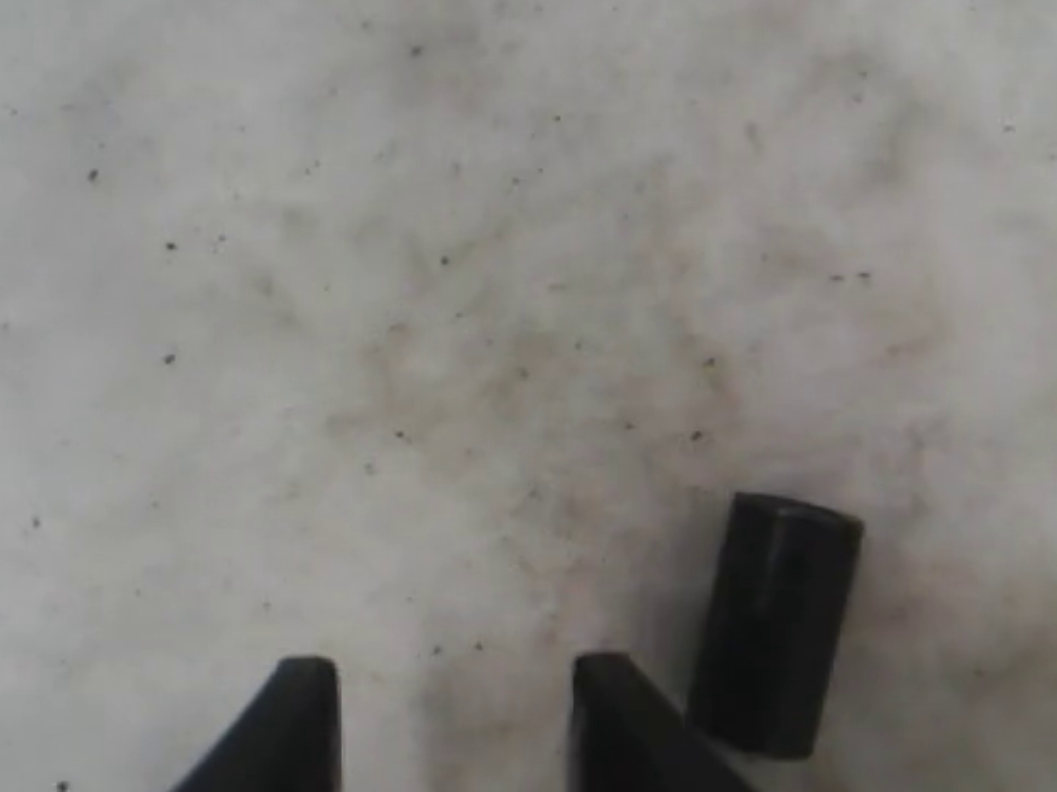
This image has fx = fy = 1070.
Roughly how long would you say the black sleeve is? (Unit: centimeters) 3.5 cm
